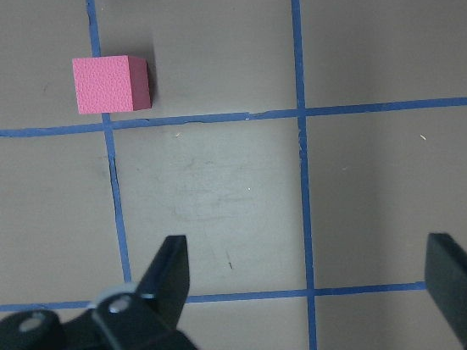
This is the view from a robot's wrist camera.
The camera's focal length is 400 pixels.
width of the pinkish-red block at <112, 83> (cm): 7.6
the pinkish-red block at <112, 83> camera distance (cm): 42.0
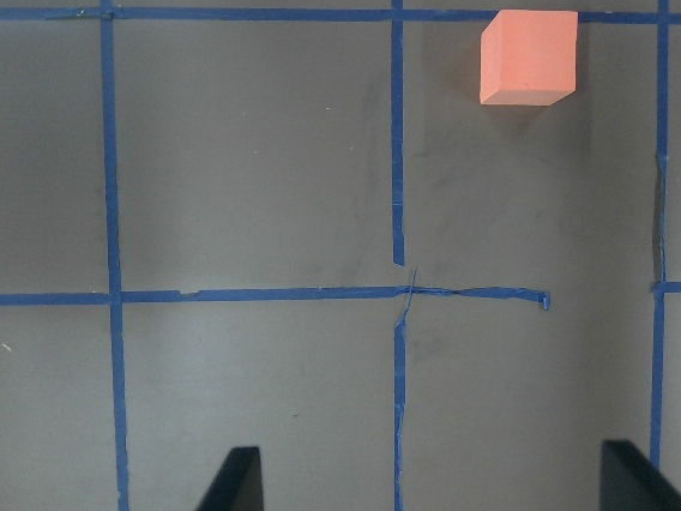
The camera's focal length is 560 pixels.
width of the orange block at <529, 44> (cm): 7.8
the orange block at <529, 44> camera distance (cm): 42.6
